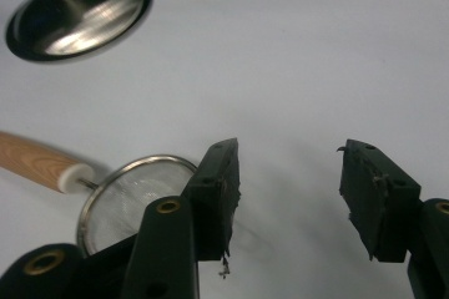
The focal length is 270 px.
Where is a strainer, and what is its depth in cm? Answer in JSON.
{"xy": [152, 177], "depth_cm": 17.8}
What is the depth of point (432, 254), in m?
0.059
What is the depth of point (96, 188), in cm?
15.8
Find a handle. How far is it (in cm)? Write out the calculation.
Position in the image: (28, 158)
Endpoints: (35, 181), (49, 148)
Size in the image = √((49 - 35)² + (181 - 148)²) = 36 px
Actual size ≈ 2.1 cm
Depth = focal length · actual size / size in the image = 270 · 2.1 / 36 = 15.8 cm
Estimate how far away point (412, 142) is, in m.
0.179
